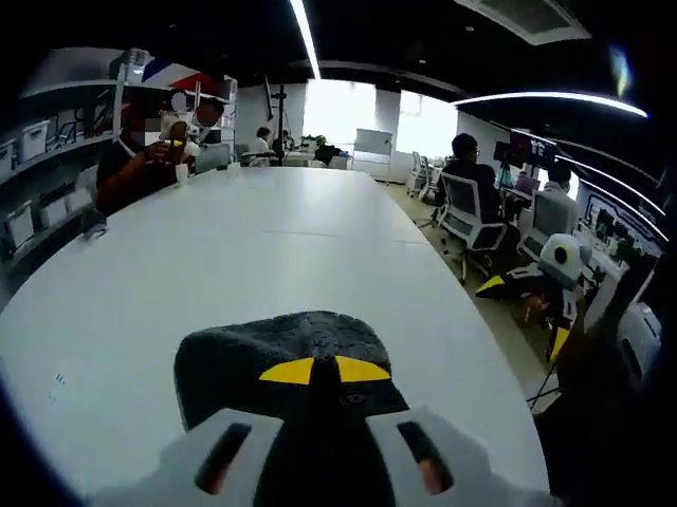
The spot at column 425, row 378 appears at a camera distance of 20.3cm.
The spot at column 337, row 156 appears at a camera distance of 287.9cm.
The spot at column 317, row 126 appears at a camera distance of 503.8cm.
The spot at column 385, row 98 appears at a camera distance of 472.7cm.
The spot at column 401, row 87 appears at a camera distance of 450.2cm.
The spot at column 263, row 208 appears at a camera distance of 65.0cm.
